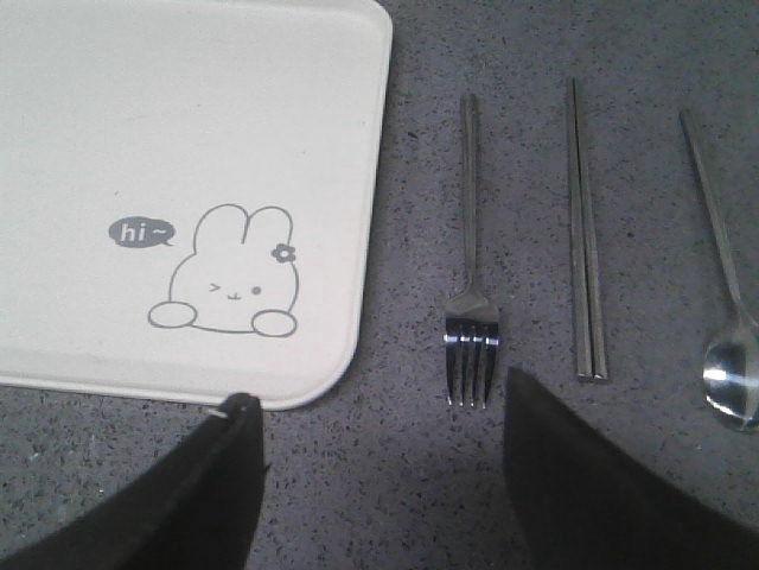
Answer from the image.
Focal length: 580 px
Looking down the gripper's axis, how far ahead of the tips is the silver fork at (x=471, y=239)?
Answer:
17.9 cm
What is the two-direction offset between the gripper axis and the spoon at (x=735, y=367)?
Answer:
15.4 cm to the right, then 6.0 cm down
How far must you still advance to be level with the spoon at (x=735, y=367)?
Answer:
13.1 cm
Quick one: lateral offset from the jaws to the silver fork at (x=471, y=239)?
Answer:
4.3 cm to the right
